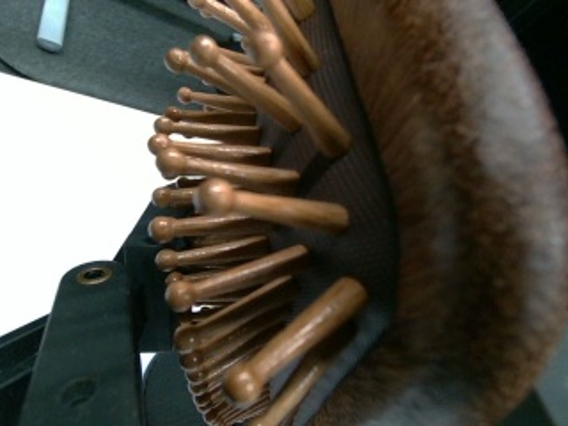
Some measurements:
How far back from the lens is pixel [426, 32], in mm? A rough figure will do. Don't use digits.
Fifty millimetres.
What's the depth to pixel [0, 132], in mm? A rough figure will do. Don't use digits.
Two hundred sixty-seven millimetres.
Check whether pixel [242, 158] lies at a greater depth than pixel [426, 31]. (yes/no)
Yes.
